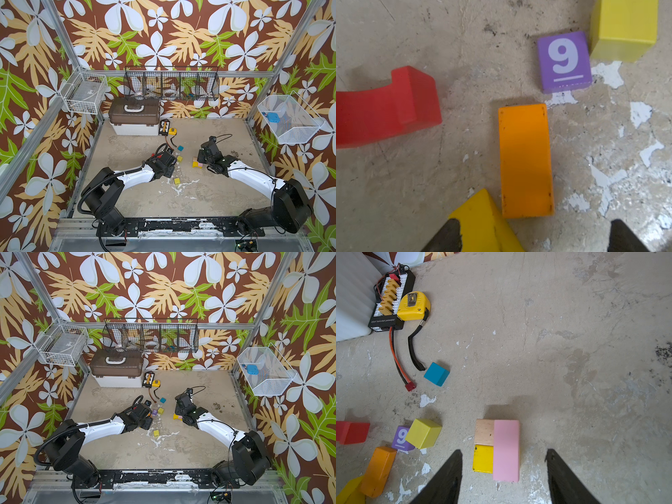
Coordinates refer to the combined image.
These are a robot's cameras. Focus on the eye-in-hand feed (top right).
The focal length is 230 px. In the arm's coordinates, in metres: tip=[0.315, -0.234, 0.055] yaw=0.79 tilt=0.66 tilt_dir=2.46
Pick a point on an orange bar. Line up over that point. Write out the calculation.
Orange bar: pixel (525, 160)
Where the gripper would land: (536, 216)
Offset right in the image ≈ -0.006 m
Offset up in the image ≈ 0.028 m
Image right, in the arm's axes = (cos(yaw), sin(yaw)) = (cos(0.79), sin(0.79)) = (0.704, 0.710)
Image up, in the arm's axes = (-sin(yaw), cos(yaw)) = (-0.710, 0.704)
Move = offset right · image right + offset up · image up = -0.006 · (0.704, 0.710) + 0.028 · (-0.710, 0.704) = (-0.024, 0.015) m
New position = tip + move = (0.315, -0.234) + (-0.024, 0.015) = (0.291, -0.219) m
Length of the move = √((-0.024)² + 0.015²) = 0.028 m
Lined up already (within 0.02 m)? 0.028 ≥ 0.02, so no
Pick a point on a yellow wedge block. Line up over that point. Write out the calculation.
Yellow wedge block: pixel (489, 248)
Where the gripper would land: (536, 216)
Offset right in the image ≈ -0.023 m
Offset up in the image ≈ -0.012 m
Image right, in the arm's axes = (cos(yaw), sin(yaw)) = (cos(0.79), sin(0.79)) = (0.704, 0.710)
Image up, in the arm's axes = (-sin(yaw), cos(yaw)) = (-0.710, 0.704)
Move = offset right · image right + offset up · image up = -0.023 · (0.704, 0.710) + (-0.012) · (-0.710, 0.704) = (-0.008, -0.025) m
New position = tip + move = (0.315, -0.234) + (-0.008, -0.025) = (0.307, -0.259) m
Length of the move = √((-0.008)² + (-0.025)²) = 0.026 m
Lined up already (within 0.02 m)? 0.026 ≥ 0.02, so no
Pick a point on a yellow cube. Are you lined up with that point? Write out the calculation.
Yellow cube: pixel (625, 21)
Where the gripper would land: (536, 216)
Offset right in the image ≈ 0.048 m
Offset up in the image ≈ 0.094 m
Image right, in the arm's axes = (cos(yaw), sin(yaw)) = (cos(0.79), sin(0.79)) = (0.704, 0.710)
Image up, in the arm's axes = (-sin(yaw), cos(yaw)) = (-0.710, 0.704)
Move = offset right · image right + offset up · image up = 0.048 · (0.704, 0.710) + 0.094 · (-0.710, 0.704) = (-0.033, 0.100) m
New position = tip + move = (0.315, -0.234) + (-0.033, 0.100) = (0.282, -0.134) m
Length of the move = √((-0.033)² + 0.100²) = 0.105 m
Lined up (within 0.02 m)? 0.105 ≥ 0.02, so no
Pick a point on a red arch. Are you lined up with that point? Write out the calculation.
Red arch: pixel (370, 108)
Where the gripper would land: (536, 216)
Offset right in the image ≈ -0.101 m
Offset up in the image ≈ 0.056 m
Image right, in the arm's axes = (cos(yaw), sin(yaw)) = (cos(0.79), sin(0.79)) = (0.704, 0.710)
Image up, in the arm's axes = (-sin(yaw), cos(yaw)) = (-0.710, 0.704)
Move = offset right · image right + offset up · image up = -0.101 · (0.704, 0.710) + 0.056 · (-0.710, 0.704) = (-0.111, -0.032) m
New position = tip + move = (0.315, -0.234) + (-0.111, -0.032) = (0.204, -0.266) m
Length of the move = √((-0.111)² + (-0.032)²) = 0.116 m
Lined up (within 0.02 m)? 0.116 ≥ 0.02, so no
